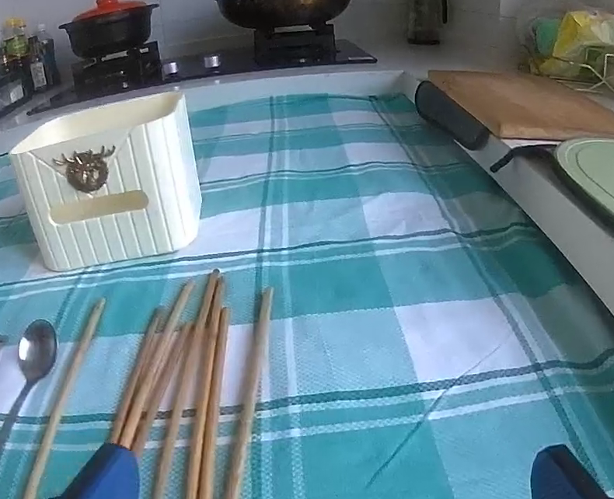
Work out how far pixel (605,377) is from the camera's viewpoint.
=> Roughly 256 mm
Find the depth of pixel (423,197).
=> Roughly 488 mm
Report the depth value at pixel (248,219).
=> Roughly 472 mm
